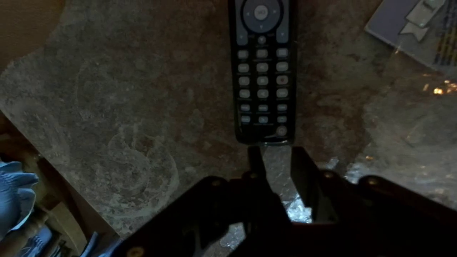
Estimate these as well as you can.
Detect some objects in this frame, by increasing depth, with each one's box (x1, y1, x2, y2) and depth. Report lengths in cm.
black remote control: [228, 0, 297, 145]; 16.8 cm
blue ruffled fabric: [0, 161, 38, 240]; 48.2 cm

